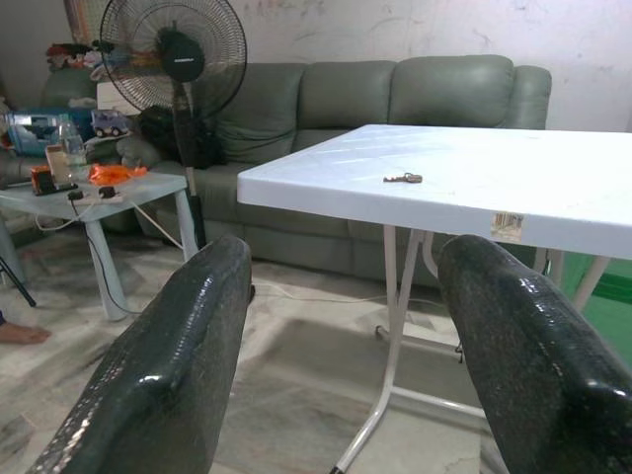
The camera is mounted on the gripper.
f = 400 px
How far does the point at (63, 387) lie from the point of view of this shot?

Depth: 1.17 m.

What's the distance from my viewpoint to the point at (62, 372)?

1.23 m, roughly.

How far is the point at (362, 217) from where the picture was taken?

0.54 m.

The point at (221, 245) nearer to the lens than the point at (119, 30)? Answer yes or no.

yes

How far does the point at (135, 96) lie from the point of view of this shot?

1.36 m, roughly.

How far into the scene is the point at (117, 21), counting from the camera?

Close to 1.27 m.

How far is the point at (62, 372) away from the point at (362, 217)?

Close to 1.18 m.

